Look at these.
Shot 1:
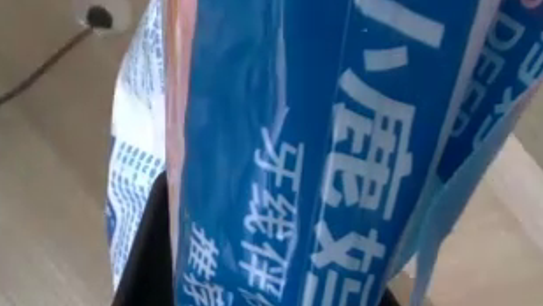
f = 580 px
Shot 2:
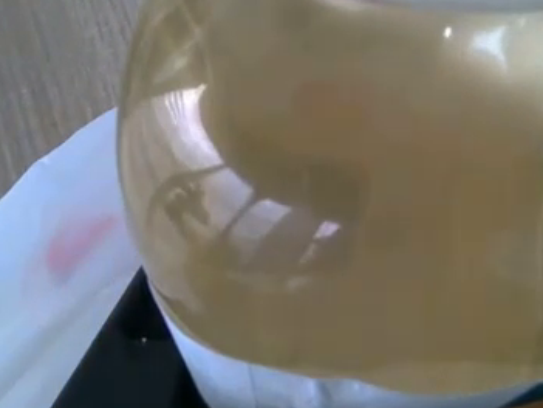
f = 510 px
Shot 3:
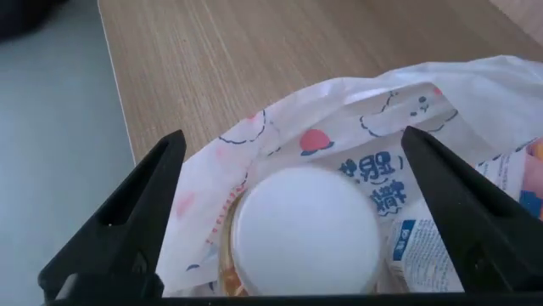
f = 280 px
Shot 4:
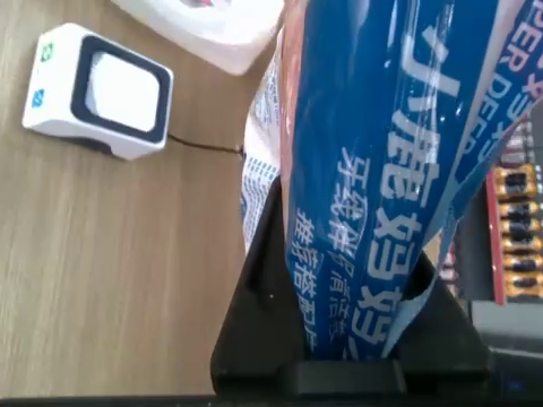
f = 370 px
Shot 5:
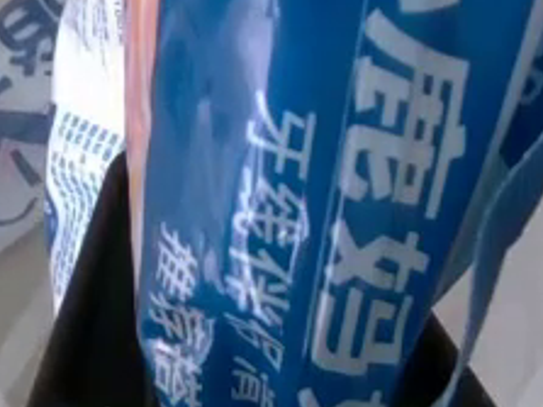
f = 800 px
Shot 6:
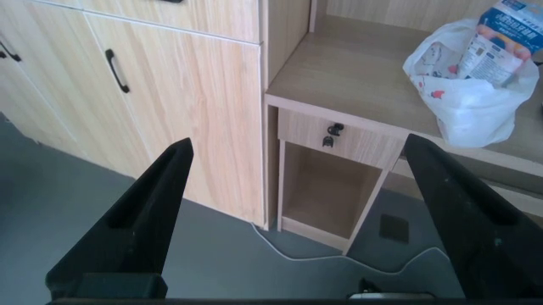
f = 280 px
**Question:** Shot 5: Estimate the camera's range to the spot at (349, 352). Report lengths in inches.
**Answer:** about 2.4 inches

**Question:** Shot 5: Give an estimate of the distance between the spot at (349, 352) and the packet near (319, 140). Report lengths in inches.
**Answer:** about 0.7 inches

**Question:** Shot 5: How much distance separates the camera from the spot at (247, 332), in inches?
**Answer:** about 2.5 inches

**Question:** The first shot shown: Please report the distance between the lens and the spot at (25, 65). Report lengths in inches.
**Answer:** about 17.4 inches

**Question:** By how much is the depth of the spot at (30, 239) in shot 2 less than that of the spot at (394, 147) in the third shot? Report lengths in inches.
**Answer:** 2.1 inches

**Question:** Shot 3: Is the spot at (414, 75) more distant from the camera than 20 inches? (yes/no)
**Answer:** no

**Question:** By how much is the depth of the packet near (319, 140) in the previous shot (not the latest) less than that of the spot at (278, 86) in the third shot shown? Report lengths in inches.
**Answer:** 9.7 inches

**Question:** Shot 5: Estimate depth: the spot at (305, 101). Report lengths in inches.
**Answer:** about 2.1 inches

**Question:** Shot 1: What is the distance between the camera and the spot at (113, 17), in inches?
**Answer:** about 20.0 inches

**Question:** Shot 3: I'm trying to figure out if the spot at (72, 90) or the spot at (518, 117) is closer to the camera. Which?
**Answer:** the spot at (518, 117)

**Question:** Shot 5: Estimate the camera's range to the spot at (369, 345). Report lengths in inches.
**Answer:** about 2.4 inches

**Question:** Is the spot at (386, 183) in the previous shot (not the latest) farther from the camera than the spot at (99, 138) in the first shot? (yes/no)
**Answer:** no

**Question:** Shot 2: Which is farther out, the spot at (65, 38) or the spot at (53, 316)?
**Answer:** the spot at (65, 38)

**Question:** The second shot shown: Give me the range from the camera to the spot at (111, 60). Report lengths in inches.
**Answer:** about 8.9 inches

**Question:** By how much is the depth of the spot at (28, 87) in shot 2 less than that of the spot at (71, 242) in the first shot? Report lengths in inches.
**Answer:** 7.2 inches

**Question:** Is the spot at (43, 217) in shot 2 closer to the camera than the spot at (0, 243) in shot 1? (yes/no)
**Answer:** yes

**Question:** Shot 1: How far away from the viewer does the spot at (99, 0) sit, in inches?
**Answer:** about 20.0 inches

